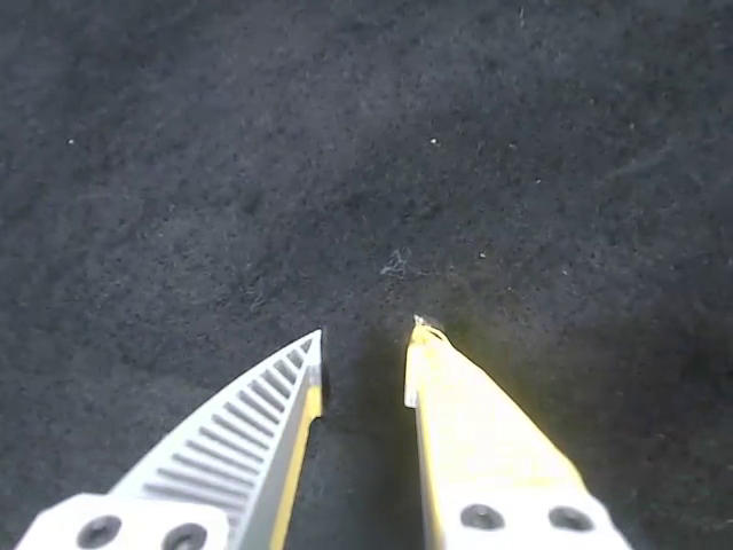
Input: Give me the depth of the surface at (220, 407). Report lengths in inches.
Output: 3.9 inches
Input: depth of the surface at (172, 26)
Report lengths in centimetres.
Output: 13.8 centimetres
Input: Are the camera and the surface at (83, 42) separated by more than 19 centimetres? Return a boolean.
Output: false
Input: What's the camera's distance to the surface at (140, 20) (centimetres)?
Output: 13.9 centimetres
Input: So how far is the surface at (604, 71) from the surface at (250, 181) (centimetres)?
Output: 9.4 centimetres
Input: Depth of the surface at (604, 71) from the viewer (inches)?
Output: 5.2 inches
